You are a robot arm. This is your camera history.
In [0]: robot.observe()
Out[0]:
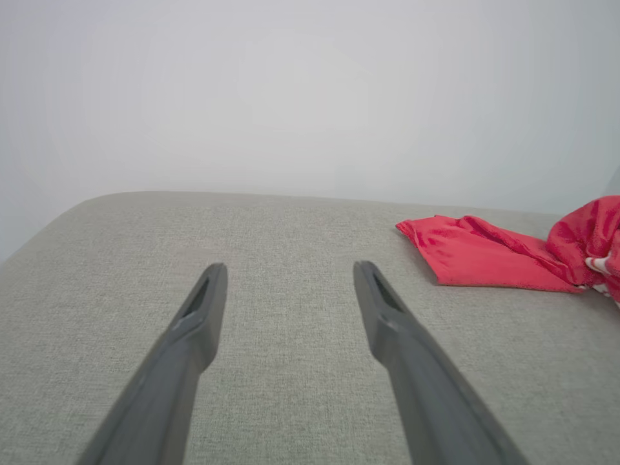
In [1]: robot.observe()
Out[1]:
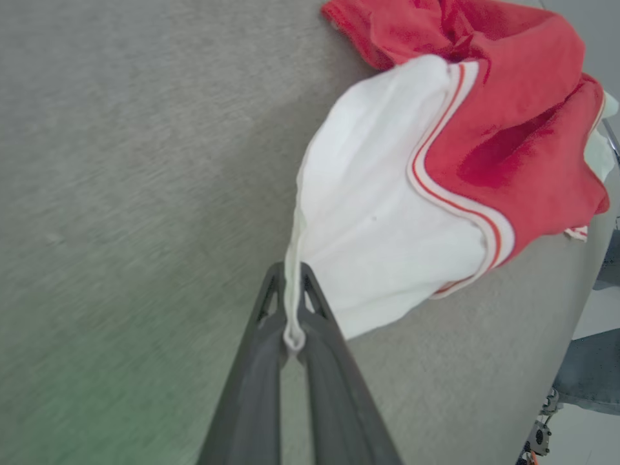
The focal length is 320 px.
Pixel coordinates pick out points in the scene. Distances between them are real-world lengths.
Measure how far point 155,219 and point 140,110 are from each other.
5.2 centimetres
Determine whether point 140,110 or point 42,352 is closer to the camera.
Point 42,352
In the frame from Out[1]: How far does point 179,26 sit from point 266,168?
8.8 centimetres
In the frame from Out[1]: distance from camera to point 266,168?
15.8 centimetres
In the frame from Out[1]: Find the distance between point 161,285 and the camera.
12.7 centimetres
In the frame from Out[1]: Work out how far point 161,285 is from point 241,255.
3.5 centimetres
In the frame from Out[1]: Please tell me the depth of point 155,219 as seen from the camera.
13.1 centimetres
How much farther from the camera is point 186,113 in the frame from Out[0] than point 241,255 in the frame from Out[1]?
39.4 centimetres
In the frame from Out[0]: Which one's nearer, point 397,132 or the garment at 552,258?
The garment at 552,258
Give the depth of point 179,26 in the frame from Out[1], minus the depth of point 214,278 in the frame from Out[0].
6.4 centimetres
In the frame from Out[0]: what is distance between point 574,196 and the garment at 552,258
51.2 centimetres
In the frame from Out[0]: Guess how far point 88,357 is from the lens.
22.7 centimetres
